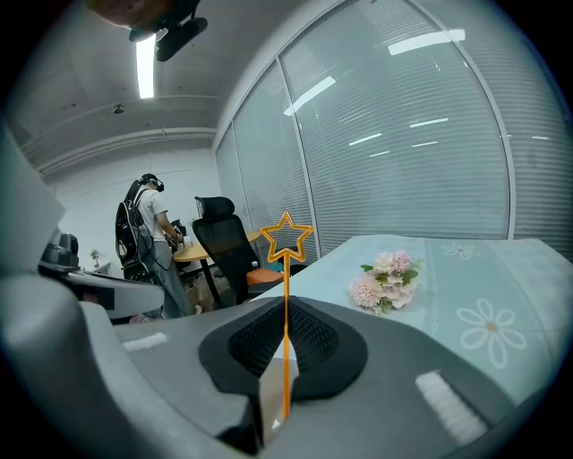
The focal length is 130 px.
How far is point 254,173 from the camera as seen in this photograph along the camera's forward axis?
144.8cm

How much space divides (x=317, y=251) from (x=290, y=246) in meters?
0.318

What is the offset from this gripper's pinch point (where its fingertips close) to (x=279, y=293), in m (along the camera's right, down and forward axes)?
(-0.013, 0.124, 0.247)

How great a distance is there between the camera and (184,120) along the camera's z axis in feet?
6.619

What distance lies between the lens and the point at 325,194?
85.5 centimetres

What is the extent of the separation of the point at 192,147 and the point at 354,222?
3.375 meters

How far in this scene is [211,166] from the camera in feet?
8.332

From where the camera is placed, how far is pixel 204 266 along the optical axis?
1.432 m

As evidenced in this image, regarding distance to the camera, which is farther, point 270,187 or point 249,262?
point 270,187

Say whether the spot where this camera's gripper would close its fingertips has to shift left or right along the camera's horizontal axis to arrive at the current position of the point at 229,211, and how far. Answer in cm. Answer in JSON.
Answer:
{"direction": "left", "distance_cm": 43.1}

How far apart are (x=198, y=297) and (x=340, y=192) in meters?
2.250

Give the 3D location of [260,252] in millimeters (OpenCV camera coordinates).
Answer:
(-347, 304, 1769)

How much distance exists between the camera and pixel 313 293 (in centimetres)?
33.1

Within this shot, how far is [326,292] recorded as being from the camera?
1.061 feet

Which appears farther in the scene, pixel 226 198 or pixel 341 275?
pixel 226 198

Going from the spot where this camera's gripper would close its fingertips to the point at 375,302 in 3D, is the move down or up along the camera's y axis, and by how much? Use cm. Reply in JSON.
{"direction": "down", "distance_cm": 8.4}

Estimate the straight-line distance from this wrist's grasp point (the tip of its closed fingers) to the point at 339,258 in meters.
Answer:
0.448

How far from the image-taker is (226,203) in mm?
961

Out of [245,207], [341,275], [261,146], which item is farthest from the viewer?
[245,207]

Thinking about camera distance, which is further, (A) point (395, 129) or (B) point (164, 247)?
(B) point (164, 247)

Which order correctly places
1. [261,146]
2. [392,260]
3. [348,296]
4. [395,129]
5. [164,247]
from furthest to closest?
[261,146] → [164,247] → [395,129] → [348,296] → [392,260]

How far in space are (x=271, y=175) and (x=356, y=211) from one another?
2.760 feet

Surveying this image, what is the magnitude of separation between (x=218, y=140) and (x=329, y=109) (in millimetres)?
2379

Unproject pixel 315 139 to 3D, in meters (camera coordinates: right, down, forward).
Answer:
(0.188, -0.595, 0.791)

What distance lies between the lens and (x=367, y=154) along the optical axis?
592 millimetres

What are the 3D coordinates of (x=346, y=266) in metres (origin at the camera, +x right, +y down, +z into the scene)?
(0.200, 0.126, 0.430)

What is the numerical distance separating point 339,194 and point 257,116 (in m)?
1.219
